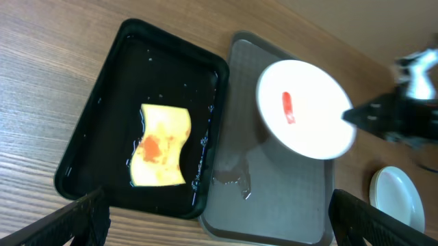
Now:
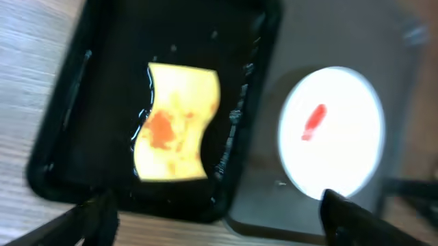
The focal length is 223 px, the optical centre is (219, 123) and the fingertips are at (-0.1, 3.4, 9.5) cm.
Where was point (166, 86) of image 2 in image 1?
[154, 118]
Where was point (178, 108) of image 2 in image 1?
[162, 133]
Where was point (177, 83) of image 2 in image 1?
[161, 116]
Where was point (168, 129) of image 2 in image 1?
[156, 148]
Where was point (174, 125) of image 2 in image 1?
[160, 145]
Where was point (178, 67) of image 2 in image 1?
[162, 106]
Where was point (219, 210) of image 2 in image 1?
[197, 209]
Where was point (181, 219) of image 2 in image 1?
[168, 215]
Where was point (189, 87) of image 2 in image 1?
[169, 119]
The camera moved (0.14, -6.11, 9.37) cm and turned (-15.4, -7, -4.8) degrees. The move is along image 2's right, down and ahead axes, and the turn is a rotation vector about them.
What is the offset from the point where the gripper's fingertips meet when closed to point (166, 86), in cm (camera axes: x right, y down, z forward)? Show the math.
Same point in image 1: (154, 118)
Lens distortion: small
With the camera's turn undone = (154, 118) rotated by (15.4, 7, 4.8) degrees = (184, 53)
Parallax in y = 53 - 86 = -33 px
Pixels from centre = 53 - 123 = -70 px
Depth = (focal length · move down - pixels from centre · move ahead) / parallax = (223 · (-6.11) - (-70) · 9.37) / (-33) = (-1362.53 - (-655.9)) / (-33) = -706.63 / (-33) = 21.4 cm
Right of the camera = (x - centre x) · depth / focal length = (166 - 219) · 21.4 / 223 = -5.1 cm
Down from the camera = (y - centre y) · depth / focal length = (86 - 123) · 21.4 / 223 = -3.6 cm
Offset = (right, down, depth) - fingertips = (-5.1, -3.6, 21.4) - (-0.1, 3.4, 9.5) = (-5.0, -7.0, 11.9) cm
Would closing now pinch that exact spot? no
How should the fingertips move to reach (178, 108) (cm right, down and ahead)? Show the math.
Same point in image 1: (162, 133)
Lens distortion: small
With the camera's turn undone = (162, 133) rotated by (15.4, 7, 4.8) degrees = (191, 69)
Parallax in y = 69 - 108 = -39 px
Pixels from centre = 69 - 123 = -54 px
Depth = (focal length · move down - pixels from centre · move ahead) / parallax = (223 · (-6.11) - (-54) · 9.37) / (-39) = (-1362.53 - (-505.98)) / (-39) = -856.55 / (-39) = 22.0 cm
Right of the camera = (x - centre x) · depth / focal length = (178 - 219) · 22.0 / 223 = -4.0 cm
Down from the camera = (y - centre y) · depth / focal length = (108 - 123) · 22.0 / 223 = -1.5 cm
Offset = (right, down, depth) - fingertips = (-4.0, -1.5, 22.0) - (-0.1, 3.4, 9.5) = (-3.9, -4.9, 12.5) cm
Would closing now pinch that exact spot? no
